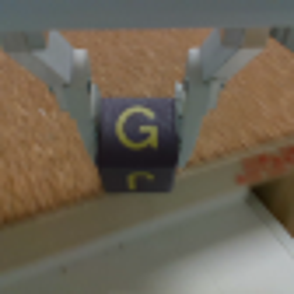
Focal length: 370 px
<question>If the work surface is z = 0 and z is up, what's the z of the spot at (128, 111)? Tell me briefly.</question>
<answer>Its height is 0.052 m.</answer>
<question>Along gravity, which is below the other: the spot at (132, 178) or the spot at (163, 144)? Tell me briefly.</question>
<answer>The spot at (132, 178) is lower.</answer>
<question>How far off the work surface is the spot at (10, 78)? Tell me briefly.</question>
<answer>Its height is 0.000 m.</answer>
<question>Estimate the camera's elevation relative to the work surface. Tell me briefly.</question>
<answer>The camera is at 0.162 m.</answer>
